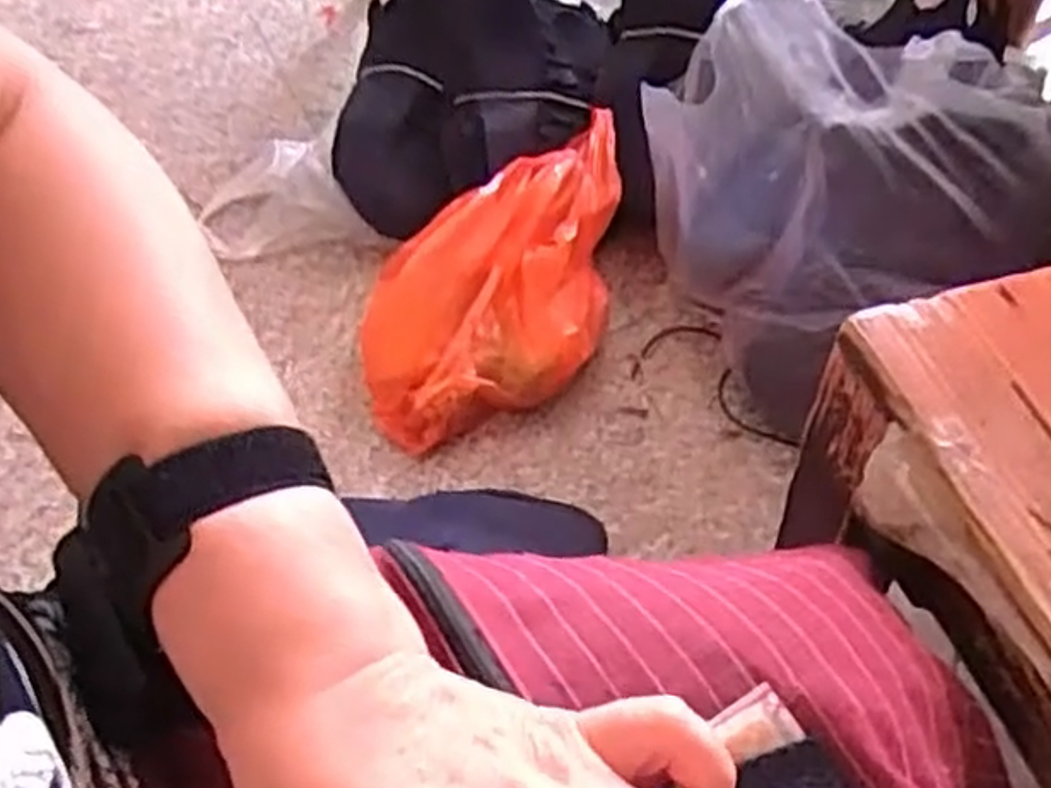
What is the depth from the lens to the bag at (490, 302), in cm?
97.0
